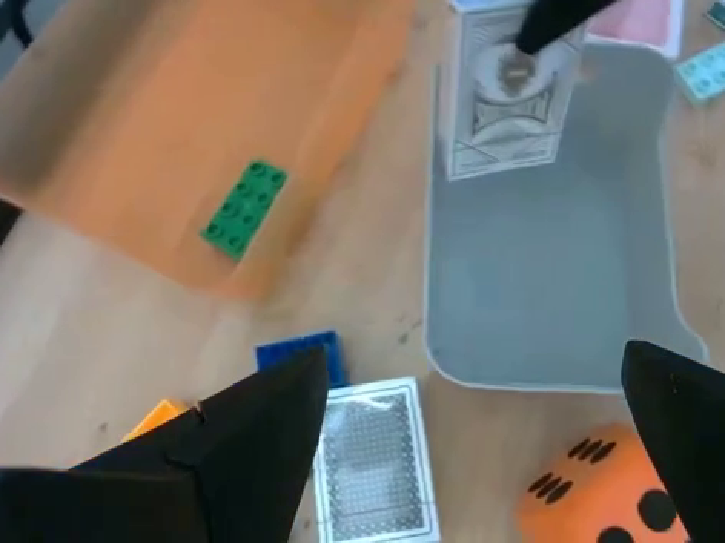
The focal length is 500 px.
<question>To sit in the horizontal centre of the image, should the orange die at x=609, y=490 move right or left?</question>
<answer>left</answer>
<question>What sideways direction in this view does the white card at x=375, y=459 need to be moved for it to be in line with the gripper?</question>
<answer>right</answer>
